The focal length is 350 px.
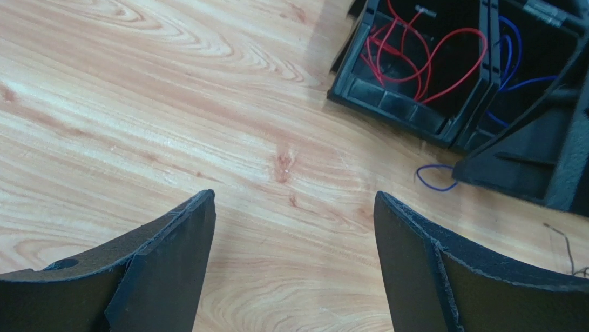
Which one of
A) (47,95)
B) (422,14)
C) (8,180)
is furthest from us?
(422,14)

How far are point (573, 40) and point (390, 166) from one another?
0.251 m

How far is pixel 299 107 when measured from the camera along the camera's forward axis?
322 millimetres

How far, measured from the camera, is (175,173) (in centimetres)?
26.5

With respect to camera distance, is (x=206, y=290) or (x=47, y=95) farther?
(x=47, y=95)

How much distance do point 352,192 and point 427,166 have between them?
0.088 meters

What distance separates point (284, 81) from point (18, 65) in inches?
8.36

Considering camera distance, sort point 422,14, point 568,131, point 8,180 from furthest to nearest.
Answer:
point 422,14 → point 8,180 → point 568,131

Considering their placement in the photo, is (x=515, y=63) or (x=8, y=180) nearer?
(x=8, y=180)

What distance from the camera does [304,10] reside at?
376mm

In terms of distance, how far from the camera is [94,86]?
0.900ft

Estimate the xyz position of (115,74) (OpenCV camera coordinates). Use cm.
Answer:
(-14.7, -7.5, 28.4)

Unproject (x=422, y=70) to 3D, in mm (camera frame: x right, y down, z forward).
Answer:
(139, -103, 376)

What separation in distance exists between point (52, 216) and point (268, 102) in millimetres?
184

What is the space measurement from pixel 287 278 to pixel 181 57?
208 mm

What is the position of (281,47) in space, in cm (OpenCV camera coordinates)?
(-1.3, -11.8, 34.6)

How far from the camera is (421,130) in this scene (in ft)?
1.009

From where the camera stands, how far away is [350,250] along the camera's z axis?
0.280 metres

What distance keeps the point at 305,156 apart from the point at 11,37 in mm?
252

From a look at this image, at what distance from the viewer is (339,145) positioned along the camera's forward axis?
1.044 feet

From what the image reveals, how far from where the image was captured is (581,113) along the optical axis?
0.580 ft

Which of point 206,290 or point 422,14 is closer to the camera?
point 206,290

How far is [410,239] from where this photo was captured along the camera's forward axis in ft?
0.337
